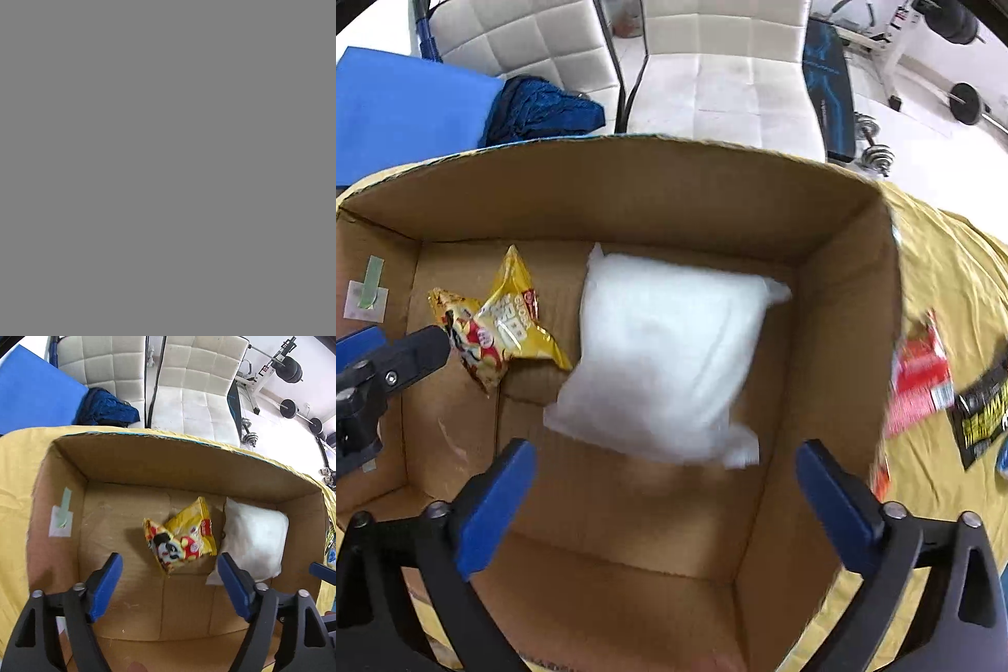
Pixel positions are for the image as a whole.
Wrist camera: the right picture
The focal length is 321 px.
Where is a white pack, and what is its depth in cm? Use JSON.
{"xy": [667, 357], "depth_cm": 13.9}
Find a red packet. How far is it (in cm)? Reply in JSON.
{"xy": [918, 378], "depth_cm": 16.4}
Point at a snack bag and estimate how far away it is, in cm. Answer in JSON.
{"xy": [497, 323], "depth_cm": 16.0}
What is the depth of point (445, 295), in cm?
16.8
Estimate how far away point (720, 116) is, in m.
0.513
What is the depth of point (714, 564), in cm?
19.4
